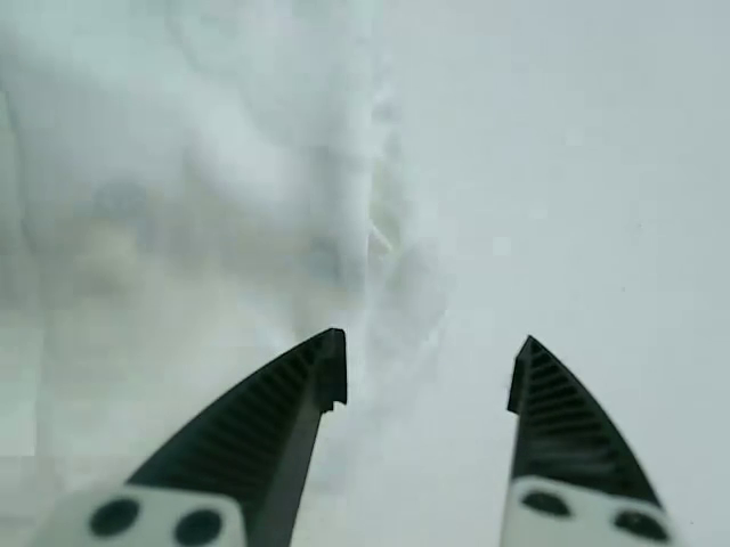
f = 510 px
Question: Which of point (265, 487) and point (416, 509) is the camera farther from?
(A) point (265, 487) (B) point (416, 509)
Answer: B

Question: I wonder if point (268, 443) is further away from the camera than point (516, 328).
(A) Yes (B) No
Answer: B

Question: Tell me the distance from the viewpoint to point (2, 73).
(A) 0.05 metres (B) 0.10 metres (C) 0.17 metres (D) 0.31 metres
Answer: C

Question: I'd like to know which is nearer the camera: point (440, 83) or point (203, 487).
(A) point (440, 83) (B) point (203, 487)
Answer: B

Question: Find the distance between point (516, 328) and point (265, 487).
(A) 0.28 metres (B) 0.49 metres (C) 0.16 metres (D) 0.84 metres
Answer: C

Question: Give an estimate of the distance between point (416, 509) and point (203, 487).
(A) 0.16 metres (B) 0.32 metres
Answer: A

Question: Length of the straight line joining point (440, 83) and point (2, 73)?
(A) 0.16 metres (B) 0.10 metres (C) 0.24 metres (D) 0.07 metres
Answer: A

